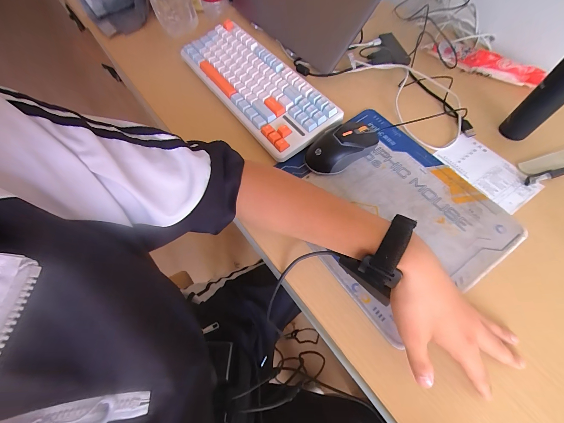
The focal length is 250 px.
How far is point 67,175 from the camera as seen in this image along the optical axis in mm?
192

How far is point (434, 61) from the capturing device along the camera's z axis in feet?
1.66

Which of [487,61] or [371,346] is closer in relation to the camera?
[371,346]

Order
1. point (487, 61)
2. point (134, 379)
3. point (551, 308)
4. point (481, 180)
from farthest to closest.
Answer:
point (487, 61), point (481, 180), point (551, 308), point (134, 379)

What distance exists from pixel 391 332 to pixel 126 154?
334mm

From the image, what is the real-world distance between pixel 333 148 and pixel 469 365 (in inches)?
11.67

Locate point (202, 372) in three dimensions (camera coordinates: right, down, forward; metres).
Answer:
(-0.095, 0.194, 0.302)

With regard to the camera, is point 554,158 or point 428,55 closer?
point 554,158

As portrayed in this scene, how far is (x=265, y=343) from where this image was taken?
19.58 inches

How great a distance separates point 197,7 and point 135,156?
0.63m

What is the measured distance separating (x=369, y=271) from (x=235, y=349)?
0.35 meters

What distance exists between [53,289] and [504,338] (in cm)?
41.0

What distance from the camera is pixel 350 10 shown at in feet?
1.96

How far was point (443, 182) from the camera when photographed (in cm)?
37.1

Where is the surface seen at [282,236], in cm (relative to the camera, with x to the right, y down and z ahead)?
(0.1, 3.4, 34.2)

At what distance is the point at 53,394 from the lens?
160mm

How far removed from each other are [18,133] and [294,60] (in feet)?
1.59

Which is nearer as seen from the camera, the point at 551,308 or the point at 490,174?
the point at 551,308

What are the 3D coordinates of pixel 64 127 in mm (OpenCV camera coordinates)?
(-168, -65, 194)

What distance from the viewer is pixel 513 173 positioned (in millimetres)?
373

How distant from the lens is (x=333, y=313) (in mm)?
307

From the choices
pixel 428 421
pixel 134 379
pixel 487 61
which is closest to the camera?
pixel 134 379

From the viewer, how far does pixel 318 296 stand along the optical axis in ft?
1.04
